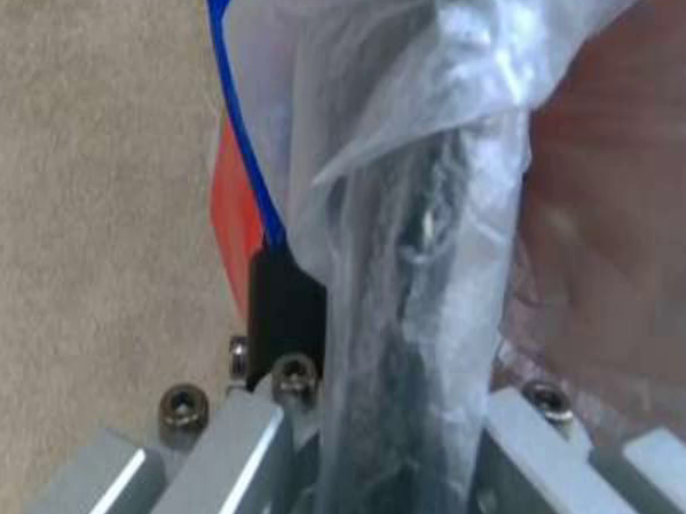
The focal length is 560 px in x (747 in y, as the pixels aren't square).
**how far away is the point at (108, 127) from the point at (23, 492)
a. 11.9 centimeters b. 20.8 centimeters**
b.

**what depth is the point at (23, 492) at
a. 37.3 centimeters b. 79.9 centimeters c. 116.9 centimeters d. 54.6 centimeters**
a.

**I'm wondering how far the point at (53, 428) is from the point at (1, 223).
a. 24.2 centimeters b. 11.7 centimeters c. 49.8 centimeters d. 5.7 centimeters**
b.

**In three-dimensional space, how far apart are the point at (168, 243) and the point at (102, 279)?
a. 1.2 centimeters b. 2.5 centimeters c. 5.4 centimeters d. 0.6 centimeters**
c.

